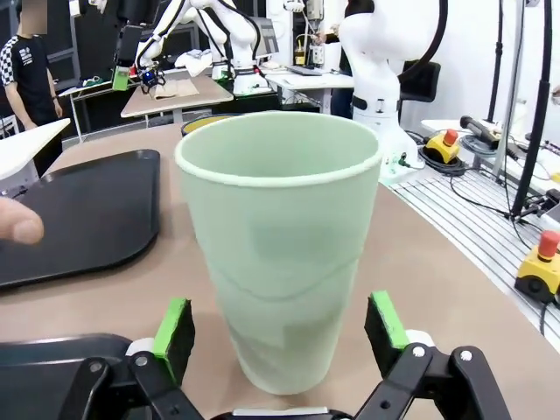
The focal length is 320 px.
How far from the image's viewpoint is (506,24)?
158.2 centimetres

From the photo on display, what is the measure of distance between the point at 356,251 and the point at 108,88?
4.338 metres

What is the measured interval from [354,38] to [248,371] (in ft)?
2.333

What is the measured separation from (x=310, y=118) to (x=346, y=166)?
0.031 meters

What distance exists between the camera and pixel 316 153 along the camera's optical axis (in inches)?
6.52

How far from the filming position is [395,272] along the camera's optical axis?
11.09 inches

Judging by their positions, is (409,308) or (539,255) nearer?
(409,308)

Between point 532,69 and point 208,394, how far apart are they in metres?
2.588

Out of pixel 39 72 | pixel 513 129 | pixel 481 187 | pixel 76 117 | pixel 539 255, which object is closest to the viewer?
pixel 539 255

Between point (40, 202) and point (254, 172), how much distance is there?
0.465 m

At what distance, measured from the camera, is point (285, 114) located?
6.38 inches

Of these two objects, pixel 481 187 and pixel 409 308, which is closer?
pixel 409 308

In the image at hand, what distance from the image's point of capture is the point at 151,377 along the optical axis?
83 millimetres

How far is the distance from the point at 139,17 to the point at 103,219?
31.1cm

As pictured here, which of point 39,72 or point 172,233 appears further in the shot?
point 39,72

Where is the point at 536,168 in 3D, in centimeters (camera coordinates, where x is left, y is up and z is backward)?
(-79.2, 14.5, -74.0)

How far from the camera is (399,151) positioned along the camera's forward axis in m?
0.740

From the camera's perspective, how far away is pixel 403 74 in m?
0.713

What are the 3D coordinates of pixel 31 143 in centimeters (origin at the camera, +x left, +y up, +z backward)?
(82.6, 23.8, -80.2)

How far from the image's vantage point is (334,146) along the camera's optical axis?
0.513ft

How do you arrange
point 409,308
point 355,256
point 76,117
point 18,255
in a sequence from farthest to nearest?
point 76,117
point 18,255
point 409,308
point 355,256

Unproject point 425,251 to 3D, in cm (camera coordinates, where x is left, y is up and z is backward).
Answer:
(-15.2, -3.8, -30.6)

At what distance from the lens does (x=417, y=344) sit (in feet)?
0.314
